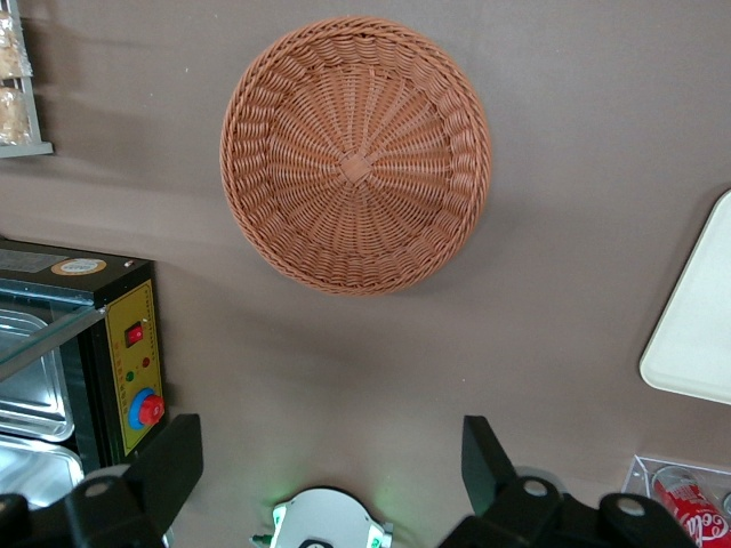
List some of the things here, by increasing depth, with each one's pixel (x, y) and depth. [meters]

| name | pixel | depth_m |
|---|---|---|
| round wicker basket | [355, 152] | 0.510 |
| black and yellow oven | [81, 376] | 0.532 |
| gray rack | [37, 146] | 0.545 |
| white tray | [688, 352] | 0.549 |
| red soda can | [674, 486] | 0.587 |
| silver metal tray | [33, 400] | 0.609 |
| silver metal tray | [43, 473] | 0.637 |

